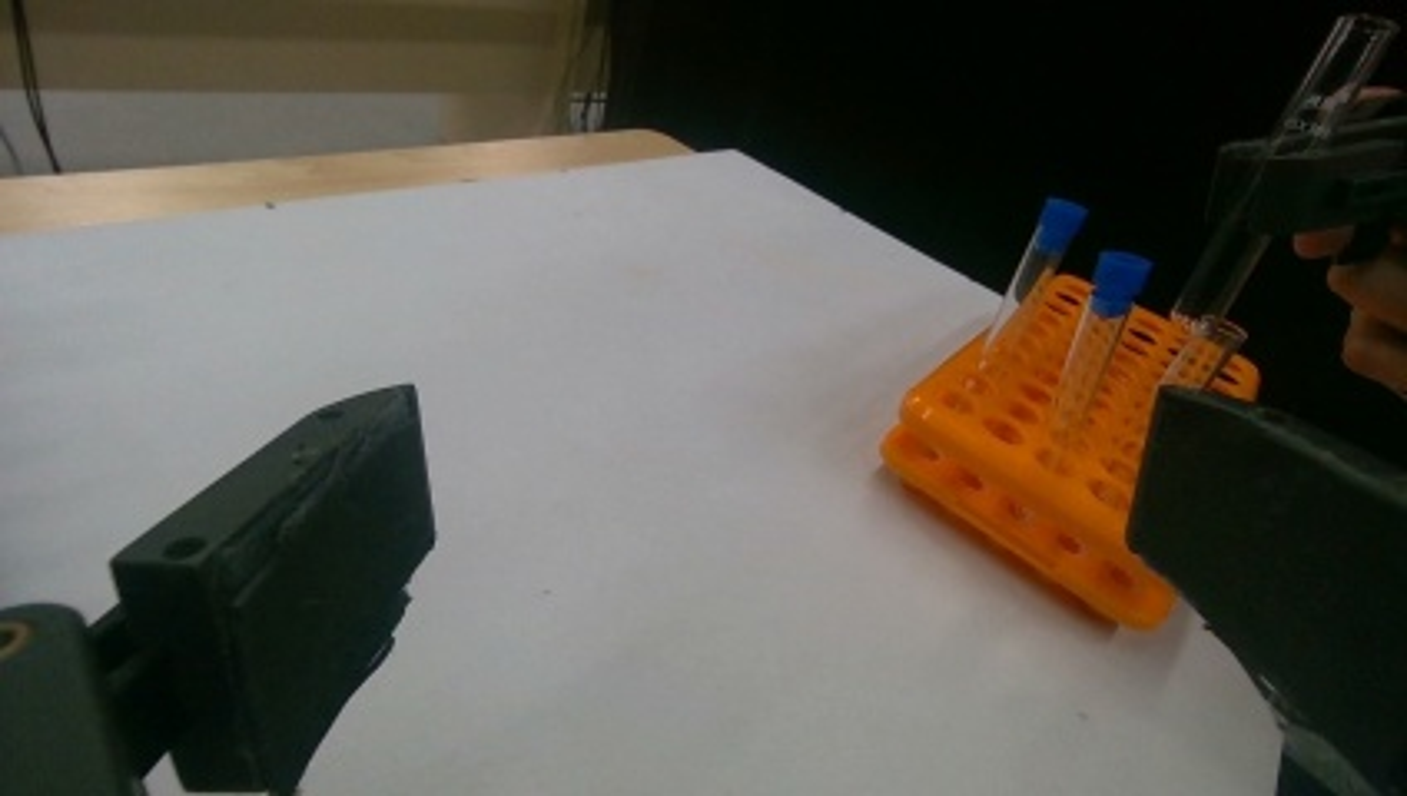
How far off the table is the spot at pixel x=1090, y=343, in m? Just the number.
0.099

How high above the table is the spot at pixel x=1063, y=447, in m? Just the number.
0.051

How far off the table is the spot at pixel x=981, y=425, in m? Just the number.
0.048

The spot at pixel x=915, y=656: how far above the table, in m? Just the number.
0.000

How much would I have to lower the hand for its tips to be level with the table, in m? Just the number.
0.130

